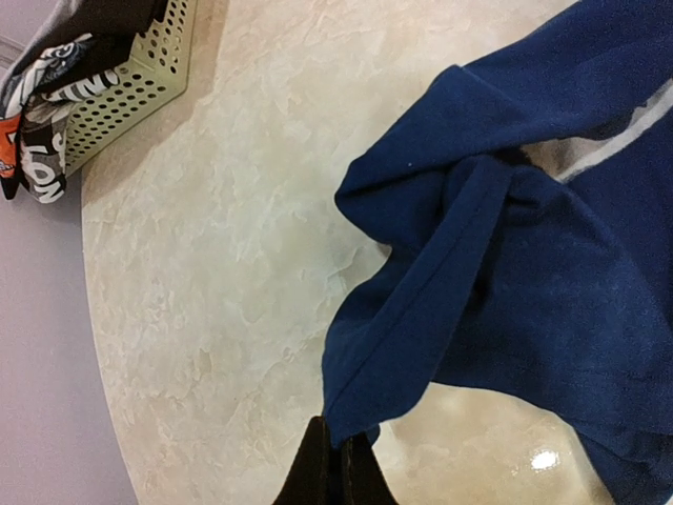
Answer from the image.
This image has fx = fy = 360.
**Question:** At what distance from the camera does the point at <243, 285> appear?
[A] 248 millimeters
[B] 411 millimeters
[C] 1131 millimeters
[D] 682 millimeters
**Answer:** A

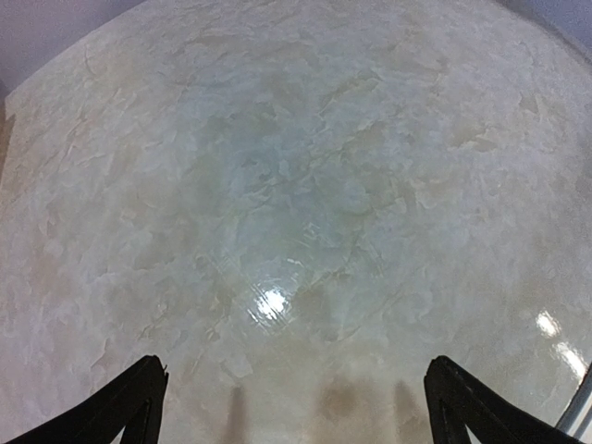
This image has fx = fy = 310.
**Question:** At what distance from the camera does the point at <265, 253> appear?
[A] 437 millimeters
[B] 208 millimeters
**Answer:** B

